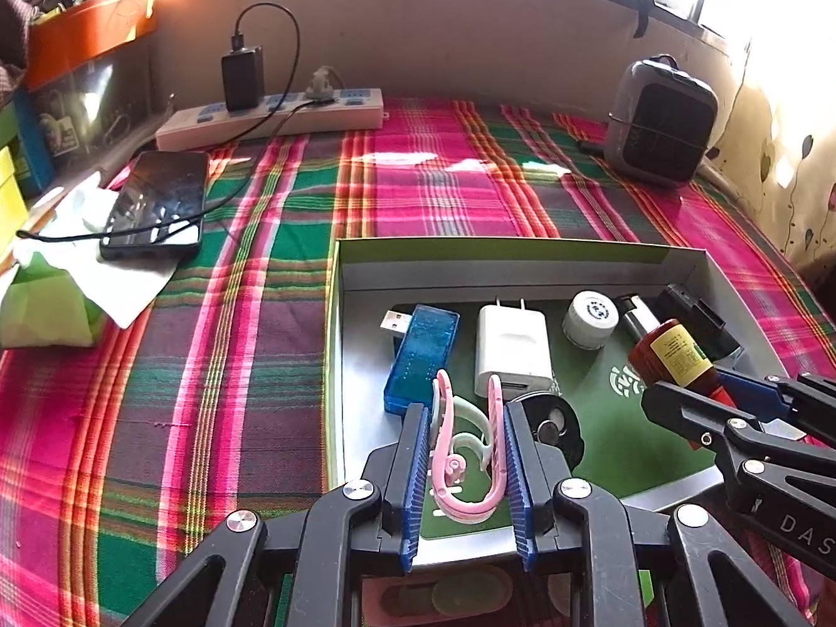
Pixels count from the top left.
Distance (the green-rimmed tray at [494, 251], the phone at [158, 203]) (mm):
238
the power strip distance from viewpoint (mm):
316
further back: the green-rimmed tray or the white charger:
green-rimmed tray
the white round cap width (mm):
27
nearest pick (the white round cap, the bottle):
bottle
